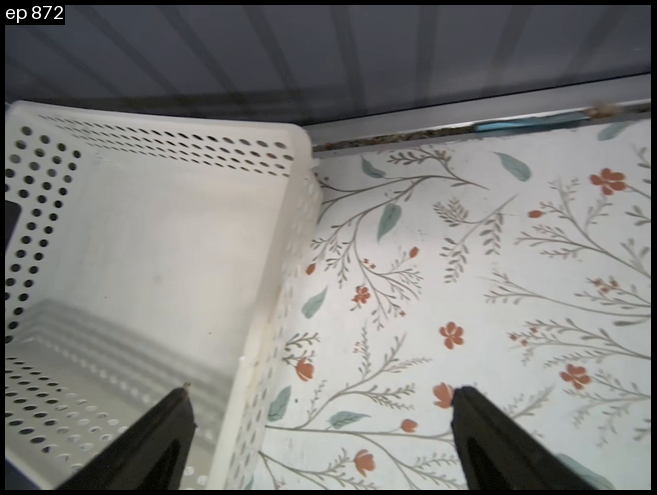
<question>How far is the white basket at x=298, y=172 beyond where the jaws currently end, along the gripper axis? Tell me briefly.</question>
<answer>0.105 m along the approach axis.</answer>
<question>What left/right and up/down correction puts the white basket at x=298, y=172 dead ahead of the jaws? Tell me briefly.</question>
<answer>Jog 0.013 m left and 0.050 m up.</answer>
